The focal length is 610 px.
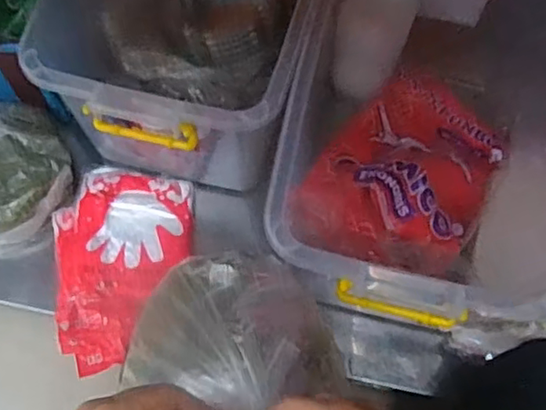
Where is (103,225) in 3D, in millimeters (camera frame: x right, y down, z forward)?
(-213, 26, 769)

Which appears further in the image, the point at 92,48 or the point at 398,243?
the point at 92,48

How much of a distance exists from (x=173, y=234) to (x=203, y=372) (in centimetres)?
34.7

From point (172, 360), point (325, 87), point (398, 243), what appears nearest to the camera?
point (172, 360)

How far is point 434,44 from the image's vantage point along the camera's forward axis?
773 millimetres

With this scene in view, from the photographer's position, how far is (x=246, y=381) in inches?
16.76

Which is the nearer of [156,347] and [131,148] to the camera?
[156,347]

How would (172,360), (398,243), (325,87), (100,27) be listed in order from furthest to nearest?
1. (325,87)
2. (100,27)
3. (398,243)
4. (172,360)

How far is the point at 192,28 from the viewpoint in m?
0.69

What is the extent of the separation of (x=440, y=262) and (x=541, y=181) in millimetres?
184

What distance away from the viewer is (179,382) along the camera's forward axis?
448 millimetres

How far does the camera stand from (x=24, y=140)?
74.7 cm

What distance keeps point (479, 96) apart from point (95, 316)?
0.54 m

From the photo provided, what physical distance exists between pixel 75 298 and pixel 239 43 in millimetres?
358

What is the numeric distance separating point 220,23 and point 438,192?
325mm

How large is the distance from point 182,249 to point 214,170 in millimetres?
113

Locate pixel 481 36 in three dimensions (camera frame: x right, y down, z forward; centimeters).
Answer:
(25.1, -20.3, 74.7)

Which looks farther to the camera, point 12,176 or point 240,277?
point 12,176

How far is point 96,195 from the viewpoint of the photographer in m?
0.79

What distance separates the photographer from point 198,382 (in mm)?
445

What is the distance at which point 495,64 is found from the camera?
2.452 feet

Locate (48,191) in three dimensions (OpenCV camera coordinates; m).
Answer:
(-0.281, -0.017, 0.761)

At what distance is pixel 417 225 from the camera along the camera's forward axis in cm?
66.2
